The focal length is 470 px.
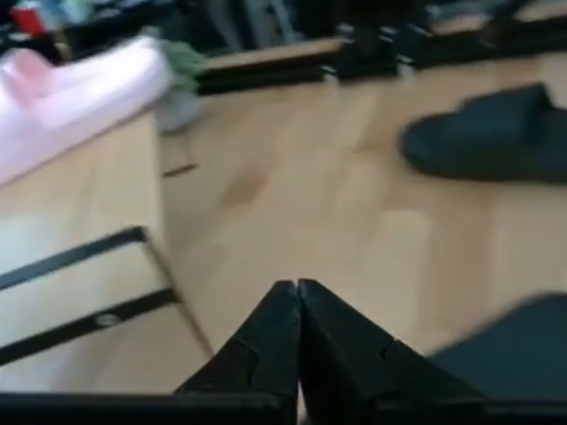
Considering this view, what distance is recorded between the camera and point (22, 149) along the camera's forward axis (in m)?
0.374

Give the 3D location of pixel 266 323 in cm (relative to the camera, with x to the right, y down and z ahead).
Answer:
(-0.3, 1.9, 8.0)

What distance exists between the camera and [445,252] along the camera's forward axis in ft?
1.294

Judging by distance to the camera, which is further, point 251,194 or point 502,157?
point 251,194

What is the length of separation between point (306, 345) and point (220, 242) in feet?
1.331

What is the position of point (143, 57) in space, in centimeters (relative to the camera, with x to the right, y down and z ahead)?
(-13.0, -14.3, 42.8)

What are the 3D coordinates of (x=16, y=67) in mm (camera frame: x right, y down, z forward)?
(-266, -145, 449)

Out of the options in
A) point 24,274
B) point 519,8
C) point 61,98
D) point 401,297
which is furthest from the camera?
point 519,8

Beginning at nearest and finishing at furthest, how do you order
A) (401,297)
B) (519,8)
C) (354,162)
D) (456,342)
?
(456,342), (401,297), (354,162), (519,8)

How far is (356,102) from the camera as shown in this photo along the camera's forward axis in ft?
2.143

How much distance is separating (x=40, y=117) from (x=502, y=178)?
0.411 m

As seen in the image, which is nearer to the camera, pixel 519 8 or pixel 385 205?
pixel 385 205

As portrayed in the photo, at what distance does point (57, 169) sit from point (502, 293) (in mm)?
352

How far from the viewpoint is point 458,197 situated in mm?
445

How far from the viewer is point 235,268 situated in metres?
0.444

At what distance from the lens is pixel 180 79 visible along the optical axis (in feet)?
2.194

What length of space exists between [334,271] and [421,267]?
71 mm

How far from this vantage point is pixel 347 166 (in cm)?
53.3

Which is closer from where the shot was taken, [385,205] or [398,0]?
[385,205]

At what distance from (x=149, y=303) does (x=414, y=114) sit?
456 millimetres

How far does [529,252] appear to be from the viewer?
373 millimetres

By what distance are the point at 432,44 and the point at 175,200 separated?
41.6cm

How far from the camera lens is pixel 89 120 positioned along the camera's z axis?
1.290 feet
